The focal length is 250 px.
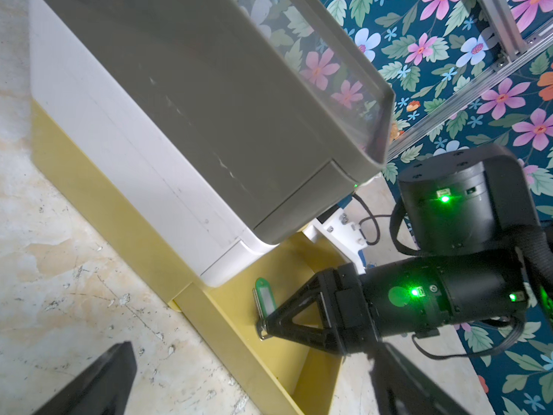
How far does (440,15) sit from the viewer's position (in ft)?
2.03

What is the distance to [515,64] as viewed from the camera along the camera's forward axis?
712mm

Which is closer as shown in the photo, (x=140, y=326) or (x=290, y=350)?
(x=140, y=326)

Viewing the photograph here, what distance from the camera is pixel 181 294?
0.698 feet

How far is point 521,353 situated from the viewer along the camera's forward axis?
601mm

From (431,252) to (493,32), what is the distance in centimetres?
77.4

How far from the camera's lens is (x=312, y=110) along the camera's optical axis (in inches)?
3.89

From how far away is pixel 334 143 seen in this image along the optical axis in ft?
0.33

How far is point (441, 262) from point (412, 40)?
648 millimetres

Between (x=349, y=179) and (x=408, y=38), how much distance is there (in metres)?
0.71

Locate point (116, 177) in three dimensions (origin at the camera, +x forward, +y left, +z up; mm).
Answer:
(170, 115, 20)

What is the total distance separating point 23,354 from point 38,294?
0.04 meters

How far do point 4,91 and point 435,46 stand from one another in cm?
84.5

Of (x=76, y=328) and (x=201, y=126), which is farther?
(x=76, y=328)

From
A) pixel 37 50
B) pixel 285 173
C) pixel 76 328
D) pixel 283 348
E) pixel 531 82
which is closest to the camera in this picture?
pixel 285 173

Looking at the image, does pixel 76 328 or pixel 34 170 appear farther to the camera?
pixel 34 170

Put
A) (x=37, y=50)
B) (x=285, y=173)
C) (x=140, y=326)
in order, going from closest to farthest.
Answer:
1. (x=285, y=173)
2. (x=37, y=50)
3. (x=140, y=326)

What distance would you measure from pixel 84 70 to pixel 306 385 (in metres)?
0.31

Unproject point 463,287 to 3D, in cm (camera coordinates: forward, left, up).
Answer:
(19.1, -13.3, -5.4)

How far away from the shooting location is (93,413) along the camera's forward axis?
6.7 cm

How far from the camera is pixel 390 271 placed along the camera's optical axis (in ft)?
0.70

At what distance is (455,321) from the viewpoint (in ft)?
0.65

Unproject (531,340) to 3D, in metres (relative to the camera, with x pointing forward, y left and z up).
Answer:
(0.597, -0.559, -0.275)
